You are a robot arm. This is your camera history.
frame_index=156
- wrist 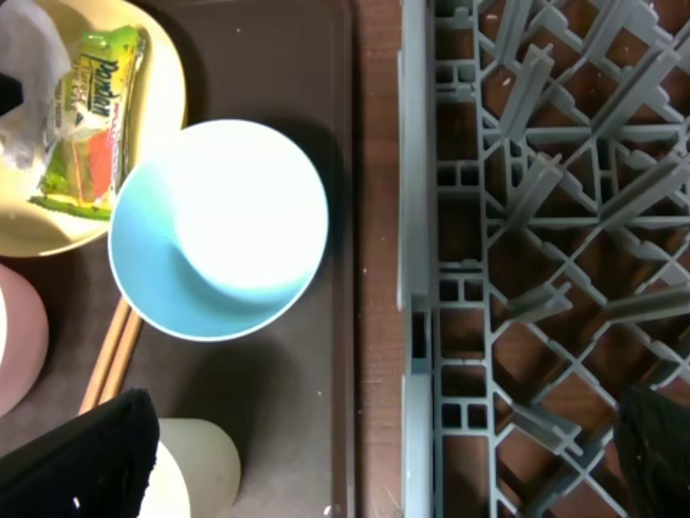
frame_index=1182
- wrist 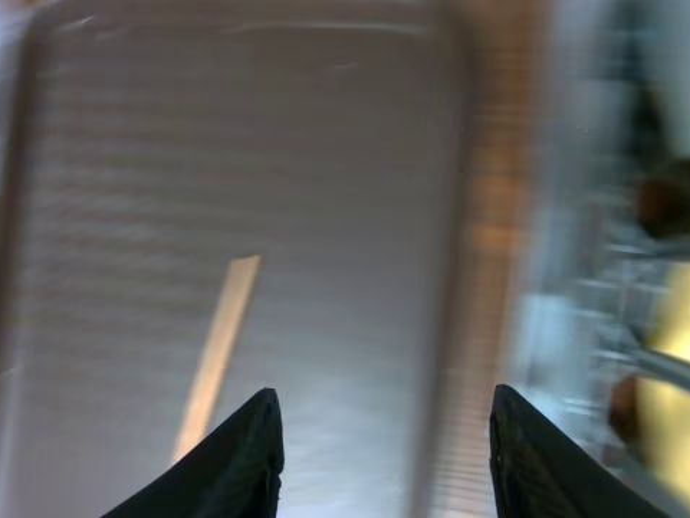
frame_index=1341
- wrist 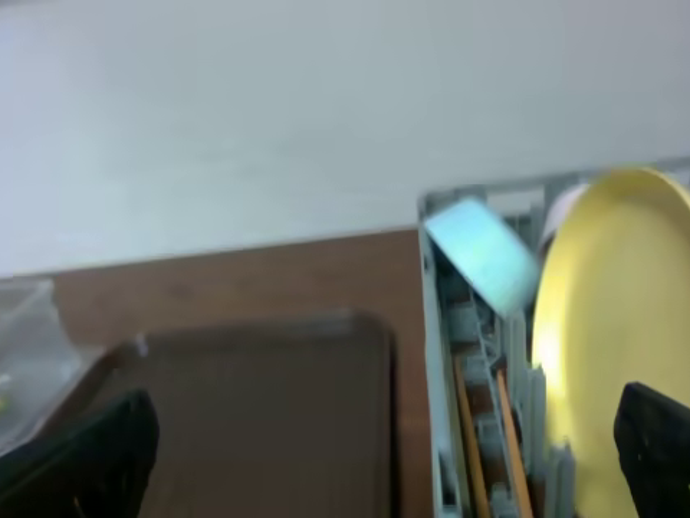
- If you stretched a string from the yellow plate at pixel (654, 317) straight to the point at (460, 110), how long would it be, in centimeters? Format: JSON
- {"estimate_cm": 38.8}
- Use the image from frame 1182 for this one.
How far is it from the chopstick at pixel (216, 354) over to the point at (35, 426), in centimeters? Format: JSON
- {"estimate_cm": 13.5}
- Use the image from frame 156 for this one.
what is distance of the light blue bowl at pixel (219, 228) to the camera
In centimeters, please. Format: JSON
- {"estimate_cm": 29.4}
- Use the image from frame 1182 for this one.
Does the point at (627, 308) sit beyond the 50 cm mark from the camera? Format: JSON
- {"estimate": false}
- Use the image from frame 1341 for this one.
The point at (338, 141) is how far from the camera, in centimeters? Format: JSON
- {"estimate_cm": 59.1}
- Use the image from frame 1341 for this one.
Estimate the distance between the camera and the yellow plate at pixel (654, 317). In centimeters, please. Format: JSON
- {"estimate_cm": 23.0}
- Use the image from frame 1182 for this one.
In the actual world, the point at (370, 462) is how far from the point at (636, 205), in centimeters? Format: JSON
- {"estimate_cm": 20.4}
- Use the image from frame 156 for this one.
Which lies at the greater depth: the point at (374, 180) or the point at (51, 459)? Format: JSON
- {"estimate": "point at (374, 180)"}
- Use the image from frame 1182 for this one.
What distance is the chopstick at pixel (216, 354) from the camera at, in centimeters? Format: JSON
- {"estimate_cm": 29.1}
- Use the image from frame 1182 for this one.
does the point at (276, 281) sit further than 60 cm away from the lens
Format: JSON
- {"estimate": false}
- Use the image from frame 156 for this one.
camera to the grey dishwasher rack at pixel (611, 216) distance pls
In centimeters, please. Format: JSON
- {"estimate_cm": 23.7}
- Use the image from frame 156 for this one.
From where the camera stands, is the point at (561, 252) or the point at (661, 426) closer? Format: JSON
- {"estimate": "point at (661, 426)"}
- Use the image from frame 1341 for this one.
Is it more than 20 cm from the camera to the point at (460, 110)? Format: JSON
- {"estimate": true}
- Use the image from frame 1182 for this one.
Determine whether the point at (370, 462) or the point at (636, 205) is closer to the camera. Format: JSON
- {"estimate": "point at (636, 205)"}
